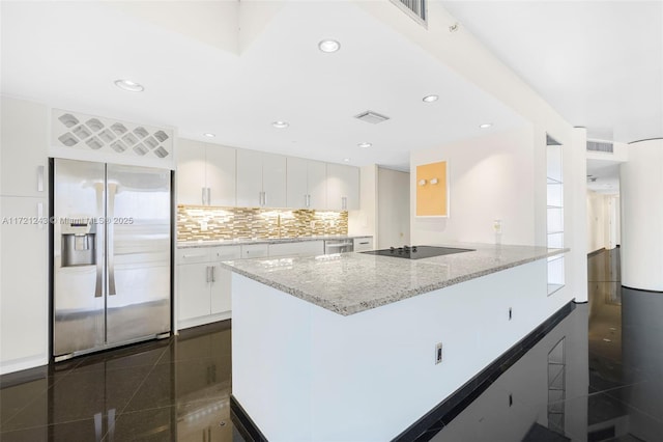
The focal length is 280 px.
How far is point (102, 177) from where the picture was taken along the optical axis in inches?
107

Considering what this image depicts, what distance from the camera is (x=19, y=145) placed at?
2.40 meters

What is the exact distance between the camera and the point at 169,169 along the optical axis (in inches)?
124

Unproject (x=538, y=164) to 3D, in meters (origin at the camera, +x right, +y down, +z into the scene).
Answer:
(2.24, -0.61, 3.06)

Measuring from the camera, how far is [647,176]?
4617 millimetres

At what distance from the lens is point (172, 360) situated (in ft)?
8.40

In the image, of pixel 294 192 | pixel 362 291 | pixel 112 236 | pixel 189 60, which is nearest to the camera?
pixel 362 291

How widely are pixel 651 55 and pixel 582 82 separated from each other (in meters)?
0.47

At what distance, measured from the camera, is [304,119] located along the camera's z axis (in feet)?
9.60

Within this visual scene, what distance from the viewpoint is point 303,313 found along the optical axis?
1.23m

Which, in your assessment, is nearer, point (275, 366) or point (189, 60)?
point (275, 366)

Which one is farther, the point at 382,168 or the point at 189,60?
the point at 382,168

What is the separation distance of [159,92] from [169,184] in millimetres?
1124

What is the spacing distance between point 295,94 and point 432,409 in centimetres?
243

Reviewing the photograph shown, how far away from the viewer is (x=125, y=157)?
2879 millimetres

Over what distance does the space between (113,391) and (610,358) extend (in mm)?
4036

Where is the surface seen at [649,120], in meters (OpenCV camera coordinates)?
(4.30, -1.35, 3.82)

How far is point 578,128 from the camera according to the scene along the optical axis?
402 cm

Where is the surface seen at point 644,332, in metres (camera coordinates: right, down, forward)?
(3.34, 1.19, 3.01)

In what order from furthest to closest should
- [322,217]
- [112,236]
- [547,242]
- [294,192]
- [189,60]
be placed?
1. [322,217]
2. [294,192]
3. [547,242]
4. [112,236]
5. [189,60]

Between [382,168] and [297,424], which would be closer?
[297,424]

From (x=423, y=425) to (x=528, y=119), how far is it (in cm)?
299

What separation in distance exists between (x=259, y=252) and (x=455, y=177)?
282cm
